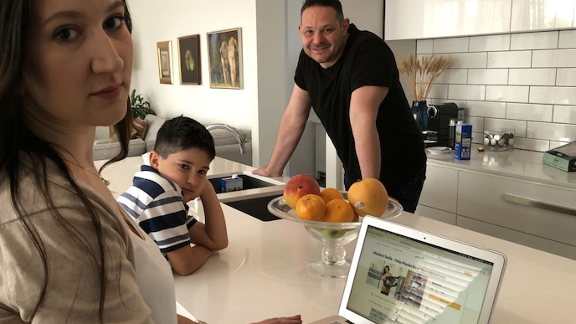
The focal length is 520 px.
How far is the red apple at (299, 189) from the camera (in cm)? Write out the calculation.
Opposite edges: (284, 199), (317, 181)
Physical span ~ 9.9 cm
Apparent span = sqrt((317 - 284)**2 + (199 - 181)**2) = 38 px
Distance from the camera = focal length * physical span / apparent span = 520 * 9.9 / 38 = 135.5 cm
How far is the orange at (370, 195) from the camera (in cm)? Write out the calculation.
Opposite edges: (347, 197), (388, 197)
Physical span ~ 9.9 cm
Apparent span = 388 - 347 = 41 px
Distance from the camera = focal length * physical span / apparent span = 520 * 9.9 / 41 = 125.6 cm
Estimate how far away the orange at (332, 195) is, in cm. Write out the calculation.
Opposite edges: (321, 197), (340, 191)
Physical span ~ 5.2 cm
Apparent span = sqrt((340 - 321)**2 + (197 - 191)**2) = 20 px
Distance from the camera = focal length * physical span / apparent span = 520 * 5.2 / 20 = 135.2 cm
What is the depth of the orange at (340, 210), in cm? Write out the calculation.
Opposite edges: (325, 214), (355, 214)
Physical span ~ 7.3 cm
Apparent span = 355 - 325 = 30 px
Distance from the camera = focal length * physical span / apparent span = 520 * 7.3 / 30 = 126.5 cm
